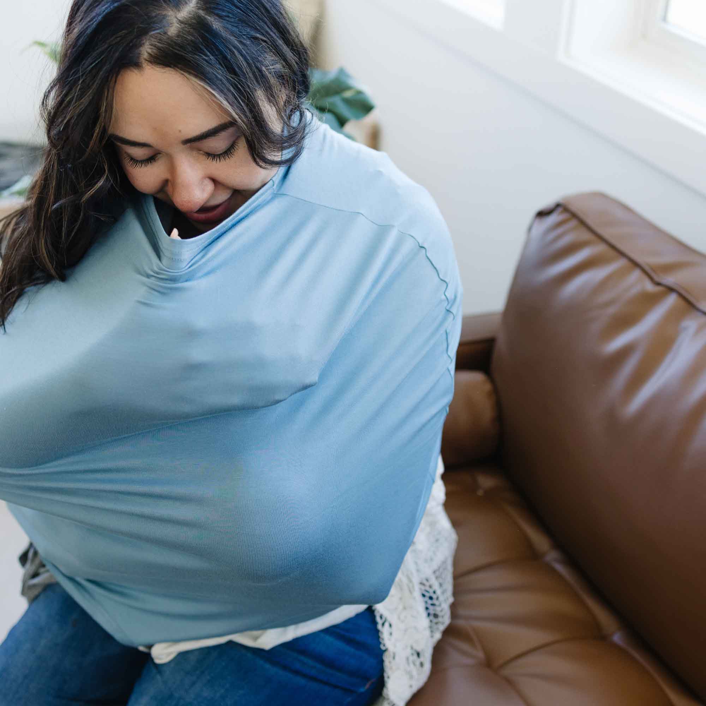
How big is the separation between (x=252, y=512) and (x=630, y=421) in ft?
1.73

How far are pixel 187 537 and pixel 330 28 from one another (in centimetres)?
231

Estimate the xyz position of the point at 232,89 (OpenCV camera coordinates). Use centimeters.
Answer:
(-12, -27, 74)

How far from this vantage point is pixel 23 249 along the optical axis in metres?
0.89

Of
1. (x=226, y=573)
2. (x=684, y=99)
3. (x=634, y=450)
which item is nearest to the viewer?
(x=226, y=573)

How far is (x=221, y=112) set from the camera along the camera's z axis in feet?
2.45

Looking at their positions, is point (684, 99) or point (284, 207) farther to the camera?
point (684, 99)

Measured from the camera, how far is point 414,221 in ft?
2.82

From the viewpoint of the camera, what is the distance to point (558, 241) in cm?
115

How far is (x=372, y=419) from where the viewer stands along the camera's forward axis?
2.71 ft

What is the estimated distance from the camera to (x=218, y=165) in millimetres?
812

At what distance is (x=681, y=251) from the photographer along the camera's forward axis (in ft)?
3.42

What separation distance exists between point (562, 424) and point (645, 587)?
0.25 meters

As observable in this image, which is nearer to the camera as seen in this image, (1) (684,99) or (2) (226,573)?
(2) (226,573)

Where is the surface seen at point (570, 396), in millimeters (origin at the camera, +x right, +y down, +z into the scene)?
(320, 64, 1068)

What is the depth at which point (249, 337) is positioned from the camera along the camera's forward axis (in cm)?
74

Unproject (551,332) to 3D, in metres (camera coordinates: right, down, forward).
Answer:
(0.30, -0.03, 1.12)

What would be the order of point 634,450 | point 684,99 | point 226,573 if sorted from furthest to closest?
point 684,99
point 634,450
point 226,573

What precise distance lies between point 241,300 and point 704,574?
625 millimetres

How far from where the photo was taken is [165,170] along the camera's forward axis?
2.68 ft

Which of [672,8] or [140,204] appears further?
[672,8]

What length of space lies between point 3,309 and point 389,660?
2.17 feet

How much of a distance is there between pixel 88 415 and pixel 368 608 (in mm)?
466
